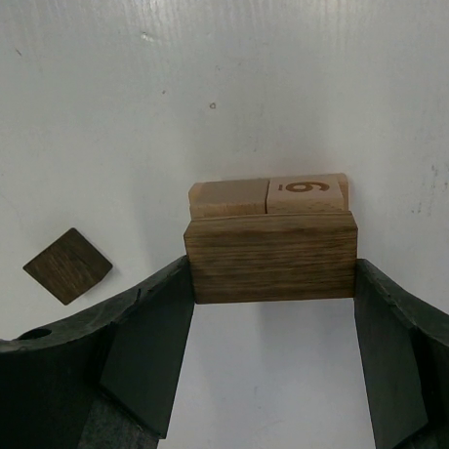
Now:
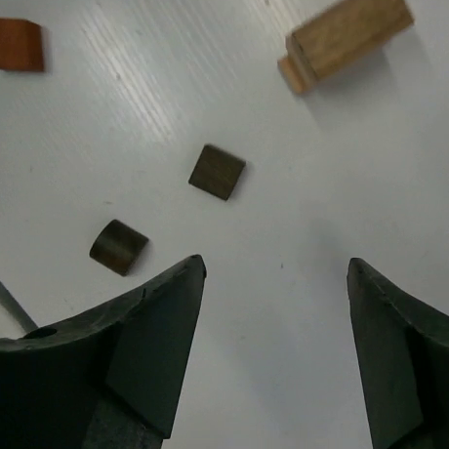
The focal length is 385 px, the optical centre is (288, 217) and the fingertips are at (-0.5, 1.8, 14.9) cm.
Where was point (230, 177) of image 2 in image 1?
[79, 285]
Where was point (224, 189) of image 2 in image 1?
[68, 294]
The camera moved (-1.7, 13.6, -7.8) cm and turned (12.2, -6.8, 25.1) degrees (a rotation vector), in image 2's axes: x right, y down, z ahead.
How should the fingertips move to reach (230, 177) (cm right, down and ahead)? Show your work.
In image 1: (79, 285)
Lens distortion: small
With the camera's turn undone = (79, 285) rotated by (-12.2, 6.8, -25.1) degrees = (186, 444)
Disparity in y = 444 - 177 = 267 px
Pixels from centre = 444 - 217 = 227 px
Depth = (focal length * move down - pixels from centre * move ahead) / disparity = (385 * 13.6 - 227 * (-7.8)) / 267 = (5236 - (-1770.6)) / 267 = 7006.6 / 267 = 26.2 cm
Right of the camera = (x - centre x) * depth / focal length = (230 - 288) * 26.2 / 385 = -3.9 cm
Down from the camera = (y - centre y) * depth / focal length = (177 - 217) * 26.2 / 385 = -2.7 cm
From the fingertips = (right, down, depth) - fingertips = (-3.9, -2.7, 26.2) - (-0.5, 1.8, 14.9) = (-3.4, -4.5, 11.3) cm
Between the fingers? no
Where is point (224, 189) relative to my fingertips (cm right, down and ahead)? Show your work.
In image 1: (68, 294)
Lens distortion: small
With the camera's turn undone = (68, 294) rotated by (-12.2, 6.8, -25.1) degrees = (179, 458)
Disparity in y = 458 - 189 = 269 px
Pixels from centre = 458 - 217 = 241 px
Depth = (focal length * move down - pixels from centre * move ahead) / disparity = (385 * 13.6 - 241 * (-7.8)) / 269 = (5236 - (-1879.8)) / 269 = 7115.8 / 269 = 26.5 cm
Right of the camera = (x - centre x) * depth / focal length = (224 - 288) * 26.5 / 385 = -4.4 cm
Down from the camera = (y - centre y) * depth / focal length = (189 - 217) * 26.5 / 385 = -1.9 cm
From the fingertips = (right, down, depth) - fingertips = (-4.4, -1.9, 26.5) - (-0.5, 1.8, 14.9) = (-3.9, -3.7, 11.6) cm
Between the fingers? no
